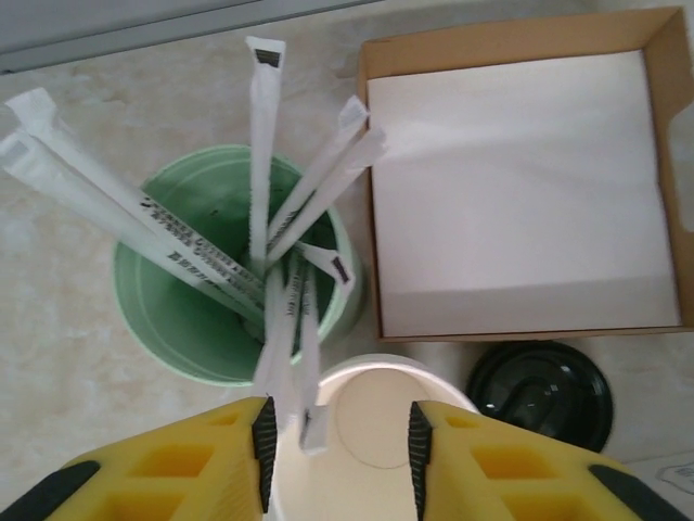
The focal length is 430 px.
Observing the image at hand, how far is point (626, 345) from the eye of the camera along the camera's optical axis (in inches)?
11.83

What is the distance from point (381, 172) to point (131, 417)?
0.28 m

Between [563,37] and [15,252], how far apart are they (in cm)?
47.3

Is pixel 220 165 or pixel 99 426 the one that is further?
pixel 99 426

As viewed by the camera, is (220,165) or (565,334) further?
(565,334)

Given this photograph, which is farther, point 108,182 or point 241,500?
point 108,182

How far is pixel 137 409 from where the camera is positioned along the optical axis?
339 mm

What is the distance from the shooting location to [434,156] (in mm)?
318

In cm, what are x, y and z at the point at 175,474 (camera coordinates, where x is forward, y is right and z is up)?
(7.4, -2.9, -3.7)

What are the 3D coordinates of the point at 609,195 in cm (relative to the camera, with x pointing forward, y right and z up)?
(30.1, 19.2, 4.8)

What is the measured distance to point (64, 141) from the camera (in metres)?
0.15

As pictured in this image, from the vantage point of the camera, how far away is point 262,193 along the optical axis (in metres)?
0.19

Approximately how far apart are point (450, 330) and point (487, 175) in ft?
0.38

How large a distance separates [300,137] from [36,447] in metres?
0.33

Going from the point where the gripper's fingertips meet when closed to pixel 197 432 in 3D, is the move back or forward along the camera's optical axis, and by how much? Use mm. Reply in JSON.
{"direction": "back", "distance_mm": 19}

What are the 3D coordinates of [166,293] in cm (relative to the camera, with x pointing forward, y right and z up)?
(22.1, -9.0, -1.5)

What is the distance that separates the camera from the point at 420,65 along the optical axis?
32.3 centimetres

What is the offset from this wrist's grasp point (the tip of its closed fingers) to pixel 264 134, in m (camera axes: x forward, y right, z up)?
(0.071, -0.030, 0.084)

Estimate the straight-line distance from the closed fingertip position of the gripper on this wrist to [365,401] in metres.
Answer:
0.18

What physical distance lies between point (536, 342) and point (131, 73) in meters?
0.40

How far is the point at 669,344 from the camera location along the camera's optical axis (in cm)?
29.7

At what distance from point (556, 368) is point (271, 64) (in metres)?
0.25

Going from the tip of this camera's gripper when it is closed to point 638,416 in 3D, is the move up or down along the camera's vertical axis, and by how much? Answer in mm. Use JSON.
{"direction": "down", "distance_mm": 72}

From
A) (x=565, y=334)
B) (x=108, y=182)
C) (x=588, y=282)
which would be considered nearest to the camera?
(x=108, y=182)

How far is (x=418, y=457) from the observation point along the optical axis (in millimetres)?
93

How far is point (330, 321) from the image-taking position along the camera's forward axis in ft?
0.58

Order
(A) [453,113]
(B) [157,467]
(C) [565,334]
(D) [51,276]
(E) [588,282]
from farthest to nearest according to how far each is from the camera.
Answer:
(D) [51,276], (A) [453,113], (E) [588,282], (C) [565,334], (B) [157,467]
